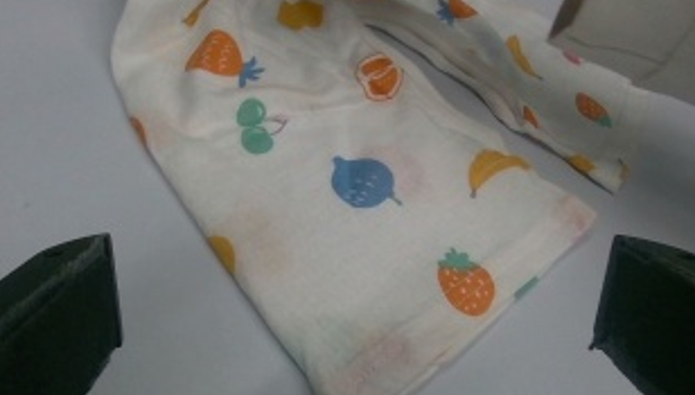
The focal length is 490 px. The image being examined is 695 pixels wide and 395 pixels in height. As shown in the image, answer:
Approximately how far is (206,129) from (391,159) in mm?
84

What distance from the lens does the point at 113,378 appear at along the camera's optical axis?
0.447 ft

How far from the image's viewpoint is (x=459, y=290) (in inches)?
7.49

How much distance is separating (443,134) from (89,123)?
0.532ft

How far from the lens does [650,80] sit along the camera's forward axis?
0.767 feet

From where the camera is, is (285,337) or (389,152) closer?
(285,337)

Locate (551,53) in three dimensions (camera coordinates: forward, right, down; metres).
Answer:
(0.350, 0.139, -0.099)

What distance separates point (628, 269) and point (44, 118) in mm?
204

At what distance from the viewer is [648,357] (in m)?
0.079

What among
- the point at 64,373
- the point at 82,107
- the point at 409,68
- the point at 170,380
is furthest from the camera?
the point at 409,68

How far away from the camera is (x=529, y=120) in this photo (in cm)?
27.2

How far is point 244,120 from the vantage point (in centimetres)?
21.7

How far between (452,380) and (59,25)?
233mm

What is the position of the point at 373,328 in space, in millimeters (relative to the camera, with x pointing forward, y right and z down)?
(170, 9, 46)

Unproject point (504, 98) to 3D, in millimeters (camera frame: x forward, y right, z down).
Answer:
(282, 87, -55)

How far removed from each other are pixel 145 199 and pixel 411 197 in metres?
0.110

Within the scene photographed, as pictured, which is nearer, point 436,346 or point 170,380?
point 170,380

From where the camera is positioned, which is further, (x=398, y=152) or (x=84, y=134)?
(x=398, y=152)

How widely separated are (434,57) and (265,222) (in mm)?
165

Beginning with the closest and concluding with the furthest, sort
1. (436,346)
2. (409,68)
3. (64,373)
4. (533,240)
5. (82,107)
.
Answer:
1. (64,373)
2. (436,346)
3. (82,107)
4. (533,240)
5. (409,68)

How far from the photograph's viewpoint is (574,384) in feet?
0.601

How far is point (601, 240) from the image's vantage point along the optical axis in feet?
0.788

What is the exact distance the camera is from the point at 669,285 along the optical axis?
7.6 centimetres
